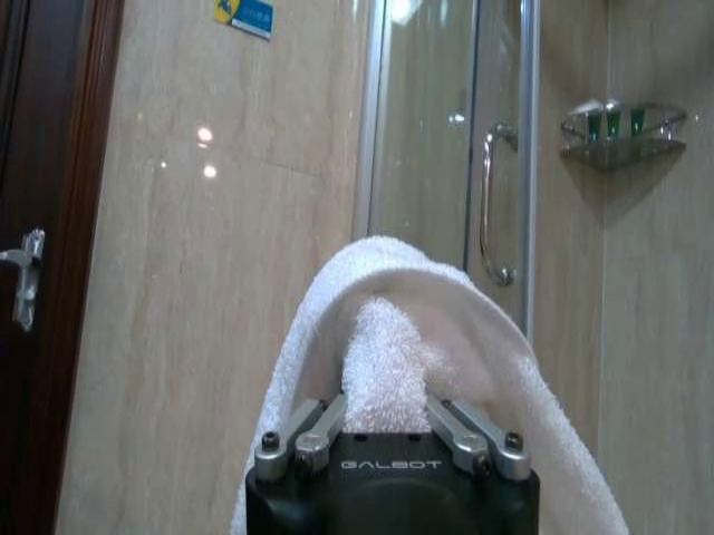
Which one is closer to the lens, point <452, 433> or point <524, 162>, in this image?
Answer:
point <452, 433>
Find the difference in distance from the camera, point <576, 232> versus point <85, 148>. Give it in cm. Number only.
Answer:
47.4
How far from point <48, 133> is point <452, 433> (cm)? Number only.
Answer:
92.6
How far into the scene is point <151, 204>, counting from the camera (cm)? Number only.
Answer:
69.6
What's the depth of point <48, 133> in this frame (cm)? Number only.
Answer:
72.3
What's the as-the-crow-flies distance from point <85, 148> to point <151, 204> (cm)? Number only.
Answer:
12.5
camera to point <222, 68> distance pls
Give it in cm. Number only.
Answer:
75.7
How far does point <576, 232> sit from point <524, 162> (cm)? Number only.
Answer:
80.7
